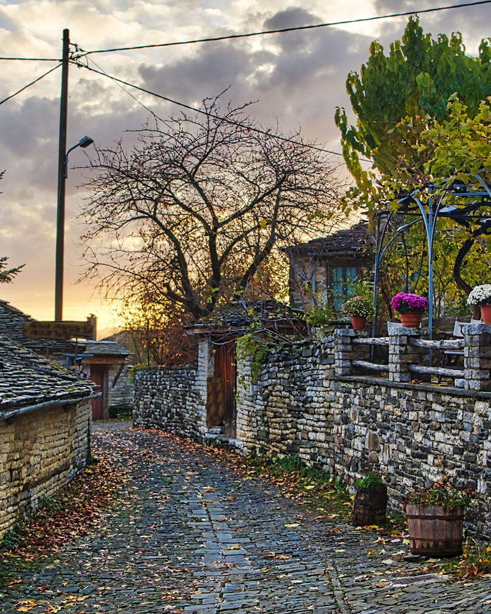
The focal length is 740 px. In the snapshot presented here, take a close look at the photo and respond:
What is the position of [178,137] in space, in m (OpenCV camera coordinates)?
(-1.94, -4.94, 21.39)

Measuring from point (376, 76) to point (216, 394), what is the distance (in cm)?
943

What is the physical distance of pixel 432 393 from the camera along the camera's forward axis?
9.49 metres

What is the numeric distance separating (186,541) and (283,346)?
6.25 metres

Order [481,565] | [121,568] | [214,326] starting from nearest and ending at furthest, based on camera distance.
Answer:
[481,565] < [121,568] < [214,326]

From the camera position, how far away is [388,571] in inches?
305

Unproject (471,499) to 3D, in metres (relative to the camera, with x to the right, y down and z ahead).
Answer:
(2.53, 2.15, 8.24)

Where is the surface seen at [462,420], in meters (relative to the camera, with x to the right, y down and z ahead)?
(2.55, 1.33, 8.67)

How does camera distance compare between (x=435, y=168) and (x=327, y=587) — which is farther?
(x=435, y=168)

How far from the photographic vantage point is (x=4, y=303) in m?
20.8

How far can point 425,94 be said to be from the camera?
14896mm

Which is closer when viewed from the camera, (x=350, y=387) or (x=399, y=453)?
(x=399, y=453)

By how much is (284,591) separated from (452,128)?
316 inches

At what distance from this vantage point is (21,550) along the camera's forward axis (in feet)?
31.6

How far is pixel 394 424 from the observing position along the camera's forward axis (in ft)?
34.6

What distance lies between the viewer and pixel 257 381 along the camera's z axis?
659 inches

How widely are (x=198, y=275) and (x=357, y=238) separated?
16.7ft

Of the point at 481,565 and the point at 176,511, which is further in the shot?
the point at 176,511

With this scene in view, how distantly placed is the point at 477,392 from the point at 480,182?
13.0 ft

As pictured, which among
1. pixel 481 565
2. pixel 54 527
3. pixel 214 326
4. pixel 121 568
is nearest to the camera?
pixel 481 565

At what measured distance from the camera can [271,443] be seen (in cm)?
1570

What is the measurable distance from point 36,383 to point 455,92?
9.86m

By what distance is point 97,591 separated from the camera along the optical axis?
26.4 ft
